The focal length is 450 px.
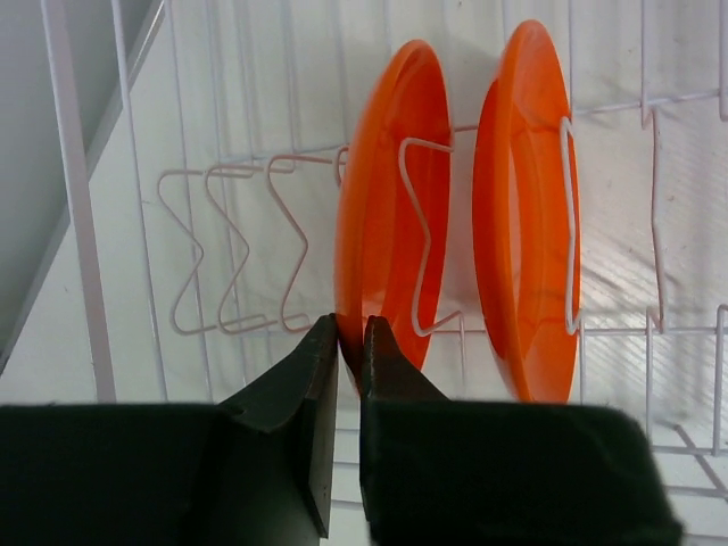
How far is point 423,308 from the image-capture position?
22.7 centimetres

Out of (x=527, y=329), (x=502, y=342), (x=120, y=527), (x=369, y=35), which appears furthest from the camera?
(x=369, y=35)

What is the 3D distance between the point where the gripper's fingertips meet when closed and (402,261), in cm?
5.7

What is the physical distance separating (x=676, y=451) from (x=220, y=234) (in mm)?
298

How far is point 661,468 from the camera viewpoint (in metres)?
0.23

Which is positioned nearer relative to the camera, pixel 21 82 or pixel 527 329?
pixel 527 329

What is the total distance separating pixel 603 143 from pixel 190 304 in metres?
0.27

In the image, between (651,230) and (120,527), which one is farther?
(651,230)

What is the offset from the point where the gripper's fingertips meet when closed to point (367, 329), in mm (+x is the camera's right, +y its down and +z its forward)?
(8, 2, -19)

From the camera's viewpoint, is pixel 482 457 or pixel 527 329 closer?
pixel 482 457

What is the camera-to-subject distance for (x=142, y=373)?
33.1 centimetres

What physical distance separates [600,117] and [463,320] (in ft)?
0.42

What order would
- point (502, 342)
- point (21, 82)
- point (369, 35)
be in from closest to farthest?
1. point (502, 342)
2. point (369, 35)
3. point (21, 82)

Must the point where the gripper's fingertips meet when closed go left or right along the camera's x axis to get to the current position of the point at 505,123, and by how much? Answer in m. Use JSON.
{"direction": "right", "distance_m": 0.044}

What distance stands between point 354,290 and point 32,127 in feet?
1.24

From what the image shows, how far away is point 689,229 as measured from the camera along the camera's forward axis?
22.2cm

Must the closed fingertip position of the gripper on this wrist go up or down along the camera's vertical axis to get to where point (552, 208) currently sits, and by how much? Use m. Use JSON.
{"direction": "up", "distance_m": 0.043}

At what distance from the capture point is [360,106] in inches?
10.31

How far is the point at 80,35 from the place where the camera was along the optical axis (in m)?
0.35

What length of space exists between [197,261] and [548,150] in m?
0.23

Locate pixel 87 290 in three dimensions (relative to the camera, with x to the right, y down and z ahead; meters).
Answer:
(-0.119, 0.011, 0.193)

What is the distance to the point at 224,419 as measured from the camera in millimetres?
41

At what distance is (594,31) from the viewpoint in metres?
0.23

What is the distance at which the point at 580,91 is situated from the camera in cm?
22.9

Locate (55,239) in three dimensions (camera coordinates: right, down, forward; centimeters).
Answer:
(-25.7, -2.1, 37.2)

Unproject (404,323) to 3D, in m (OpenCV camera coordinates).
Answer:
(0.019, 0.027, 0.205)

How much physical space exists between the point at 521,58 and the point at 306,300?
0.19 metres
